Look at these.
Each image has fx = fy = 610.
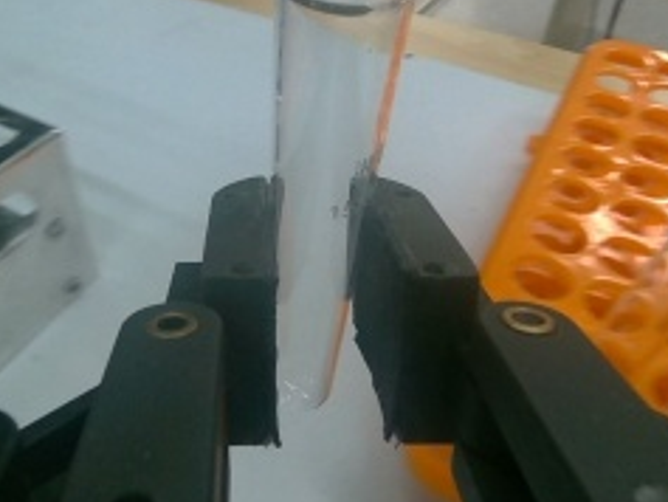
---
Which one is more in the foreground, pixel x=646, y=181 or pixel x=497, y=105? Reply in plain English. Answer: Pixel x=646, y=181 is closer to the camera.
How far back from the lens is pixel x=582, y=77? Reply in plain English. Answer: Roughly 0.286 m.
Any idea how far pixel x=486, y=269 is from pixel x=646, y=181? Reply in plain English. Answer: I'd say 0.083 m.
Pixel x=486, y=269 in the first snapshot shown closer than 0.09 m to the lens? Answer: no
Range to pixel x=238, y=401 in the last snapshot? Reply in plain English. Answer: Estimated at 0.081 m.
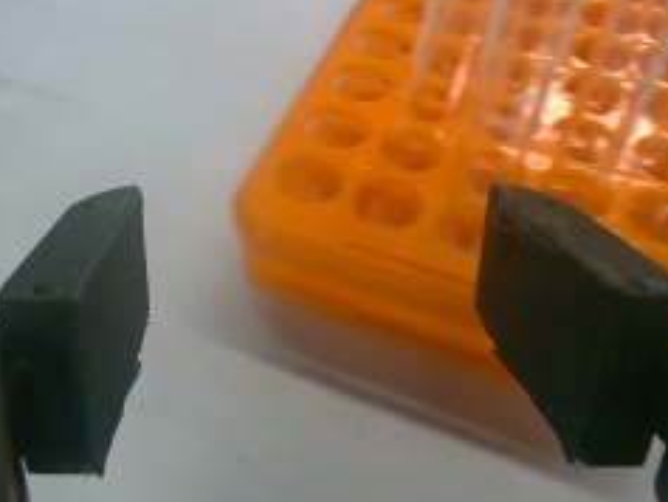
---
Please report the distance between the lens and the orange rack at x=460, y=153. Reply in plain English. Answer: Its depth is about 0.177 m.
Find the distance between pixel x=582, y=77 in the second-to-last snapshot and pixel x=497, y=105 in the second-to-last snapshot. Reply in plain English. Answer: About 0.071 m.
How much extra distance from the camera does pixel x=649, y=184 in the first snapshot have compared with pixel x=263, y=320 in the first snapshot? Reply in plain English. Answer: It's 0.158 m farther away.
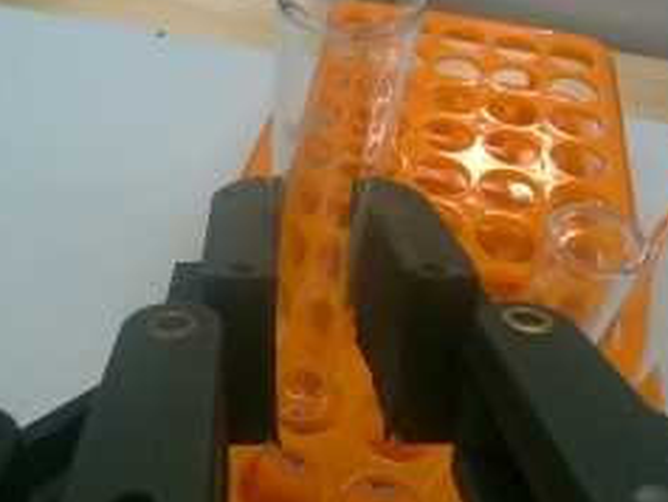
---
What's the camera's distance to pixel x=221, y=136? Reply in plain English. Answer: Close to 0.283 m.
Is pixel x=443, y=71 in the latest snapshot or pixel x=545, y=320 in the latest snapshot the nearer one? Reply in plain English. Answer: Pixel x=545, y=320 in the latest snapshot is closer.
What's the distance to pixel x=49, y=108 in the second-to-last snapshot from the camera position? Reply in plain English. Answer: Maybe 0.252 m.
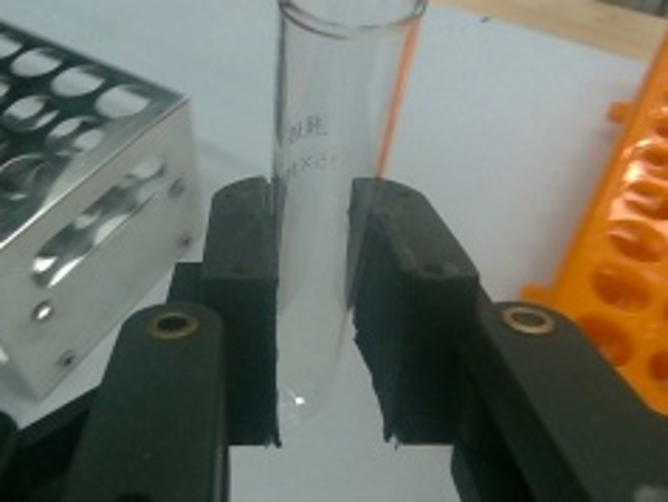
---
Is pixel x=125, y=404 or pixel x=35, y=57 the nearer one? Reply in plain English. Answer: Pixel x=125, y=404, it seems.
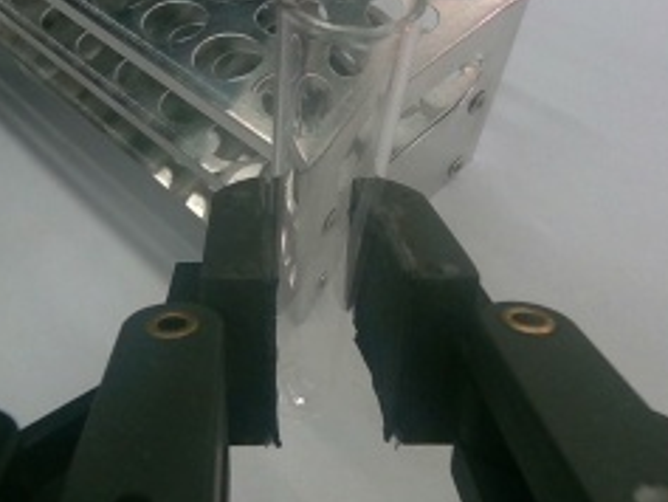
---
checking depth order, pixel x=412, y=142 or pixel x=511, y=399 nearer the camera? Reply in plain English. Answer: Going with pixel x=511, y=399.
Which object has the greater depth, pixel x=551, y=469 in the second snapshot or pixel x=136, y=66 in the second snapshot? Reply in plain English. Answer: Pixel x=136, y=66 in the second snapshot is the farther one.
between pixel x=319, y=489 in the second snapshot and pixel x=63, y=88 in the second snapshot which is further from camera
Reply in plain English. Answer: Probably pixel x=63, y=88 in the second snapshot.
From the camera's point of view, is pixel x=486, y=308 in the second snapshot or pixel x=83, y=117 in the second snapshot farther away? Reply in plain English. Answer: Pixel x=83, y=117 in the second snapshot, I'd say.
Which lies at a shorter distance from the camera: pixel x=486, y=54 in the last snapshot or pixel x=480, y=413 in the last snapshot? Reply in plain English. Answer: Pixel x=480, y=413 in the last snapshot is closer.
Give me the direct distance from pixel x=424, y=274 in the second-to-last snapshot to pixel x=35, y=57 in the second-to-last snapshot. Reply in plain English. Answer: About 0.214 m.
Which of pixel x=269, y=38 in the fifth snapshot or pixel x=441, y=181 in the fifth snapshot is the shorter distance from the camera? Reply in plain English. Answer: It's pixel x=269, y=38 in the fifth snapshot.
